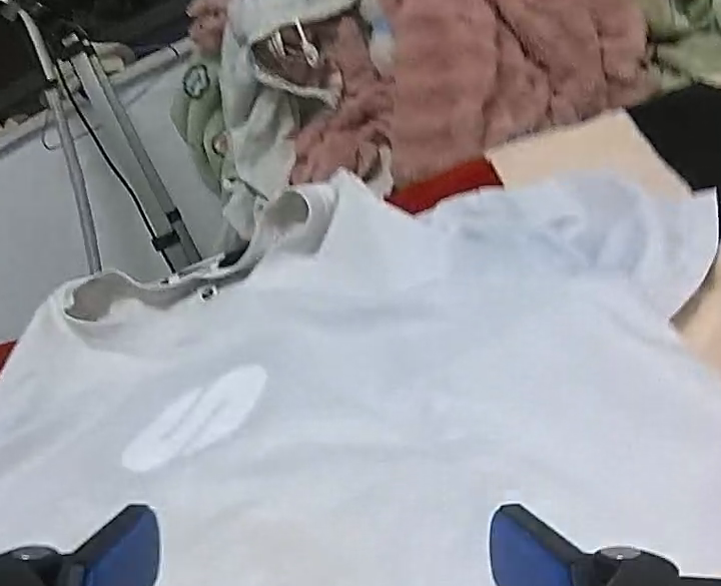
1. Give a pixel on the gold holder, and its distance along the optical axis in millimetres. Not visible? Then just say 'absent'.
absent
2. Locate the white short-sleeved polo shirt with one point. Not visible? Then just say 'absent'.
column 364, row 403
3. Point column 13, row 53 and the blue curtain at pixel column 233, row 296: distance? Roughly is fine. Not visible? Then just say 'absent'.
absent
